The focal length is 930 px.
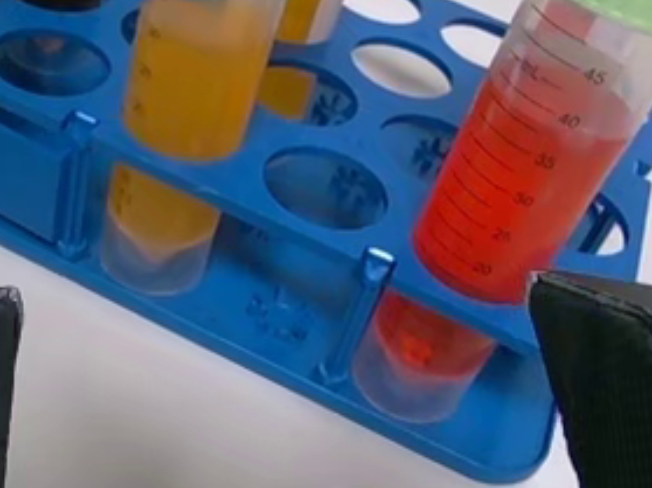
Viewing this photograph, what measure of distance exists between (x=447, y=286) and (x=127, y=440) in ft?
0.247

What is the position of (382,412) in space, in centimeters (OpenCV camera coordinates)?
(1.3, 3.9, 21.6)

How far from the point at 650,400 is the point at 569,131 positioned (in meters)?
0.094

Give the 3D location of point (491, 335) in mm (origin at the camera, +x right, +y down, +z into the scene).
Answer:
(33, 18, 191)

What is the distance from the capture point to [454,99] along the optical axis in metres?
0.253

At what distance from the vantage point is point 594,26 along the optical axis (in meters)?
0.156

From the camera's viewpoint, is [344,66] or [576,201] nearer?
[576,201]

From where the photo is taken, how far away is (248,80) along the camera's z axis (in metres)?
0.194

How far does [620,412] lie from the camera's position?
0.087 metres

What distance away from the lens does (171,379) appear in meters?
0.212

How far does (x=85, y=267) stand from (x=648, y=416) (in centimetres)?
16.6

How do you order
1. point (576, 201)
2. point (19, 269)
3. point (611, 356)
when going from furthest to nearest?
point (19, 269) → point (576, 201) → point (611, 356)

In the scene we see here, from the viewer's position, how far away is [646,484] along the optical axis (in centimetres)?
8.2

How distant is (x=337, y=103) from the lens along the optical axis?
247mm

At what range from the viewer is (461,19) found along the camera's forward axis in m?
0.296

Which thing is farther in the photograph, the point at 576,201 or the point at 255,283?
the point at 255,283

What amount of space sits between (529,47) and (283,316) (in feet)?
0.310

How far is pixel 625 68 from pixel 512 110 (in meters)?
0.021

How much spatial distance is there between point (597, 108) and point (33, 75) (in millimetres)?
130

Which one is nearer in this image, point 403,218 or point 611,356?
point 611,356

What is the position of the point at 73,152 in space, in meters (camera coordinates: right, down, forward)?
(-0.056, -0.020, 0.204)

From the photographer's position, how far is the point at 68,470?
18.6 cm

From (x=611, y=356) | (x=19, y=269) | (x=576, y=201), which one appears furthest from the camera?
(x=19, y=269)
